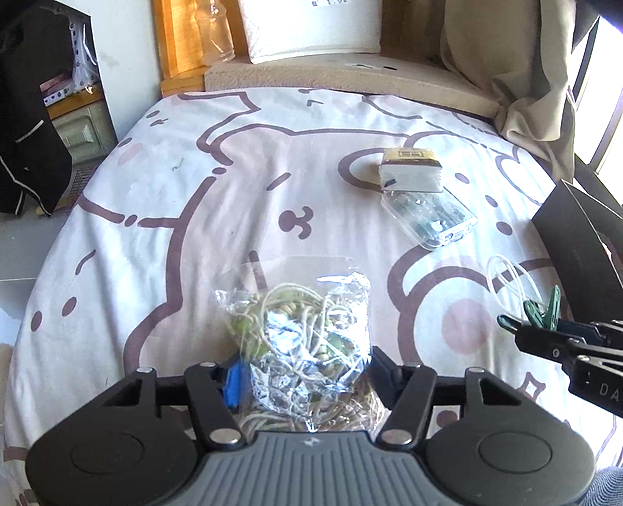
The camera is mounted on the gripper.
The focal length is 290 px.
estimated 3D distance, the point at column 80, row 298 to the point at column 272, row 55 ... 491 millimetres
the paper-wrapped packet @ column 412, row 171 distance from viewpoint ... 218 millimetres
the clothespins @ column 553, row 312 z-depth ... 139 millimetres
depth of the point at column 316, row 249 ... 217 millimetres
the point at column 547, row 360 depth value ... 173 millimetres
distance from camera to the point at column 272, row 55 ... 400 millimetres
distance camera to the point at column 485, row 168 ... 320 millimetres
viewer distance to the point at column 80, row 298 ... 180 millimetres
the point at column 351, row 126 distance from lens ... 334 millimetres
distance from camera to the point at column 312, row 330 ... 128 millimetres
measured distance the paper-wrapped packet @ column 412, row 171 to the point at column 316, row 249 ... 105 millimetres
